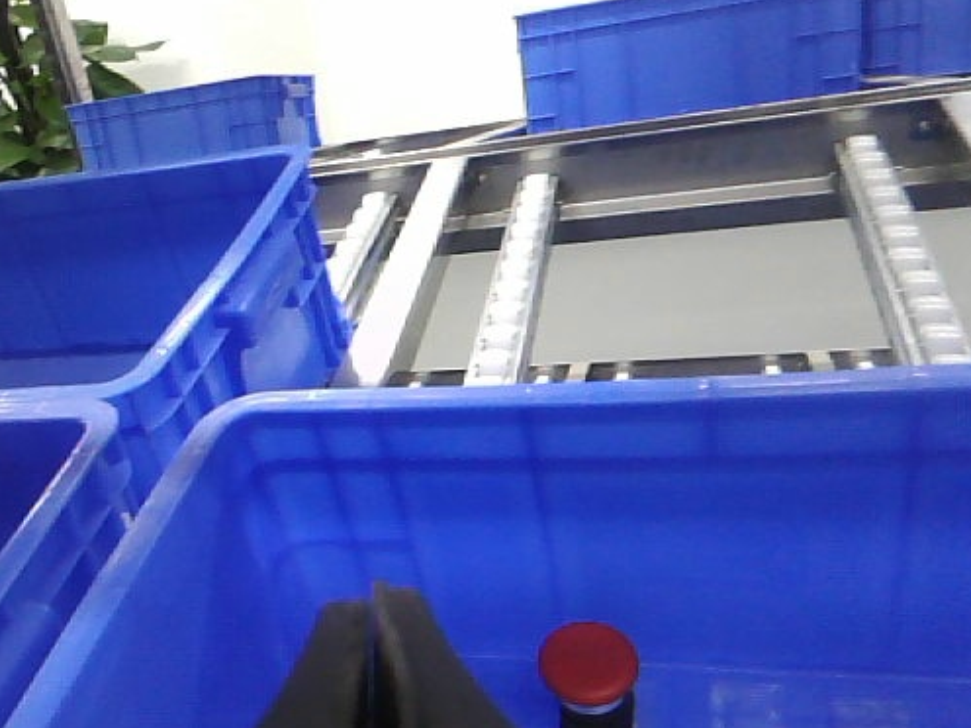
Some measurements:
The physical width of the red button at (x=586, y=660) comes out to 38 mm.
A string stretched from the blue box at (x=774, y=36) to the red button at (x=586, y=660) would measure 1138 mm.
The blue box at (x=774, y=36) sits 1256 mm from the camera.
